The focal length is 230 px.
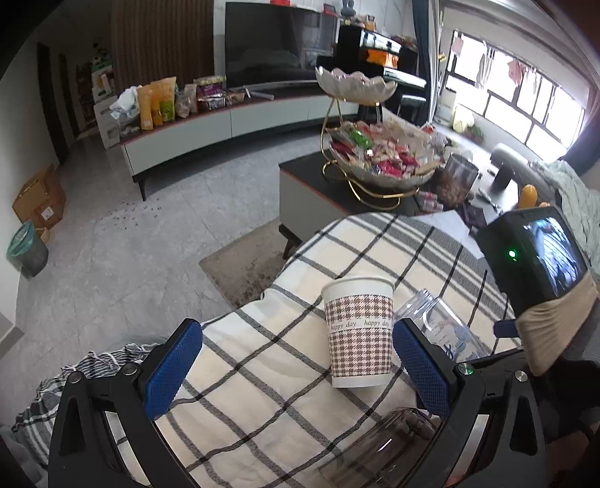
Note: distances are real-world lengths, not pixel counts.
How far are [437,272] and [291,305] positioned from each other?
0.700ft

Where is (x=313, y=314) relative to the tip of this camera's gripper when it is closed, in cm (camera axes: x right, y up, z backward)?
(1.8, -2.9, -11.2)

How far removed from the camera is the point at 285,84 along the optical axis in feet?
4.963

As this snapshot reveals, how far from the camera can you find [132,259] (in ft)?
2.813

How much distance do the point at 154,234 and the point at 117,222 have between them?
0.334 meters

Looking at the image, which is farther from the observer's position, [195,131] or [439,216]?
[195,131]

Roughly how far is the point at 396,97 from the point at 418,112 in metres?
0.760

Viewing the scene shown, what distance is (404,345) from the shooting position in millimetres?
94

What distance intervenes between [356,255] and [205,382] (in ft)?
0.775

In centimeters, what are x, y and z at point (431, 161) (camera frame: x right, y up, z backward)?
(33.7, 23.4, -47.4)

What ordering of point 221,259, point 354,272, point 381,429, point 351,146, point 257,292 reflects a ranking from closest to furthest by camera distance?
point 381,429, point 354,272, point 351,146, point 257,292, point 221,259

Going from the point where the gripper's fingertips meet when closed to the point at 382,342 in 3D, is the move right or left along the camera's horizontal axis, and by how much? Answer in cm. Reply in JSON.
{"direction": "right", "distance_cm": 7.0}

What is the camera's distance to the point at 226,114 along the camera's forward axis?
1.135 m

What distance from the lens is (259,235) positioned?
0.992 m

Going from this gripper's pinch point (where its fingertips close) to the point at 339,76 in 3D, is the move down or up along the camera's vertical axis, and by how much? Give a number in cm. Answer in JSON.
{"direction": "up", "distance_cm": 40.7}

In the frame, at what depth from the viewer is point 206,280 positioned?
82.9 centimetres

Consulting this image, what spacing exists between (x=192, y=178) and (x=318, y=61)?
1.548 m

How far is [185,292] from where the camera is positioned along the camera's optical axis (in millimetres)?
789

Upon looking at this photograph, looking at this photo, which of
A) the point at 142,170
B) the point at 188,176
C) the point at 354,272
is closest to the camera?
the point at 354,272

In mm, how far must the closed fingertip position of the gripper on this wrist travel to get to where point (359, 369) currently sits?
79

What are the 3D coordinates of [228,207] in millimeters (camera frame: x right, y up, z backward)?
(-347, 240, -1108)

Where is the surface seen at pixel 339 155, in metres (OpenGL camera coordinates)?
(0.096, 0.226, -0.485)

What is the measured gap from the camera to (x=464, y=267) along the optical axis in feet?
0.973

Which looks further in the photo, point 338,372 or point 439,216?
point 439,216

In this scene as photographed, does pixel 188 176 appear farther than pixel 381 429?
Yes

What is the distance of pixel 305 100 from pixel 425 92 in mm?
1950

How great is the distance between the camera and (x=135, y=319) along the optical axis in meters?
0.689
